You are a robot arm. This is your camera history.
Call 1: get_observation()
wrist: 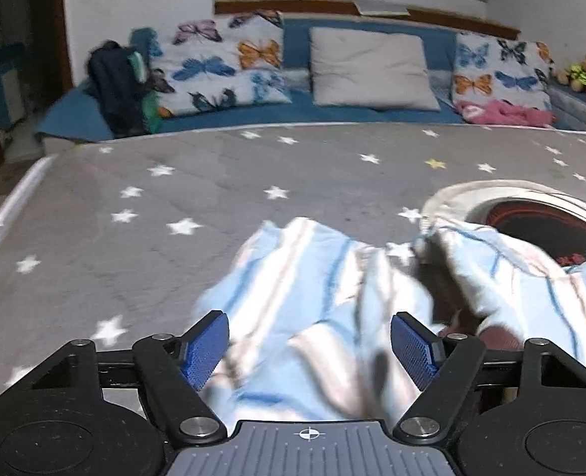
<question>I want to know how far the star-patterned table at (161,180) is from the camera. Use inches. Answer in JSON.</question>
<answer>{"estimate_in": 14.5}</answer>
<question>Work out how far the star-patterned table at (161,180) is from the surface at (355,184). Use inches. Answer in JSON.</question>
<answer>{"estimate_in": 7.8}</answer>
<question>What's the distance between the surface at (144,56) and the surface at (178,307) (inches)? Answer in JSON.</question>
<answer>{"estimate_in": 62.7}</answer>
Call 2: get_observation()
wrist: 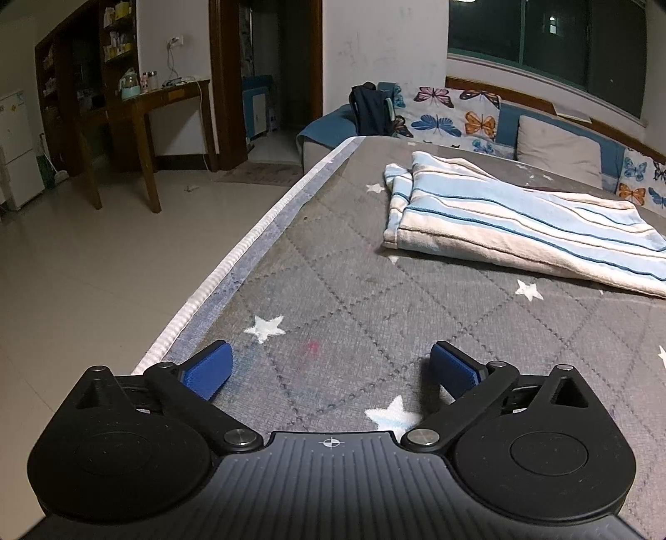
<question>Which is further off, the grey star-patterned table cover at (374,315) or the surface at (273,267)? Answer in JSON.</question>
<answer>{"estimate": "surface at (273,267)"}</answer>
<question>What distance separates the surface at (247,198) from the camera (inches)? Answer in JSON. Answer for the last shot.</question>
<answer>{"estimate_in": 72.8}</answer>
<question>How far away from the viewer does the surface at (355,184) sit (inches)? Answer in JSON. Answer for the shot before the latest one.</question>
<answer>{"estimate_in": 14.5}</answer>
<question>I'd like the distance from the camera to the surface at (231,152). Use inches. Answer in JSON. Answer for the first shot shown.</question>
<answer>{"estimate_in": 16.5}</answer>
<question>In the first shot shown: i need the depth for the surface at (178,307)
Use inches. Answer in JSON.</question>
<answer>{"estimate_in": 9.0}</answer>
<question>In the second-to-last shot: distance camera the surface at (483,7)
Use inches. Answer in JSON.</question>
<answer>{"estimate_in": 89.0}</answer>
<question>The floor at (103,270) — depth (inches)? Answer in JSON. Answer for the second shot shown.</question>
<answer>{"estimate_in": 50.5}</answer>
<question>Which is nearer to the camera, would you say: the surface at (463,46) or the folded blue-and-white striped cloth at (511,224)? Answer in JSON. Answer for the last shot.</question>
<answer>{"estimate": "folded blue-and-white striped cloth at (511,224)"}</answer>
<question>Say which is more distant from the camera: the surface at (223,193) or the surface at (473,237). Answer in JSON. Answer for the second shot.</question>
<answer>{"estimate": "surface at (223,193)"}</answer>
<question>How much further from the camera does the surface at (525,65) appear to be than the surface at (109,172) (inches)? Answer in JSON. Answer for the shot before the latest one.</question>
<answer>{"estimate_in": 49.9}</answer>
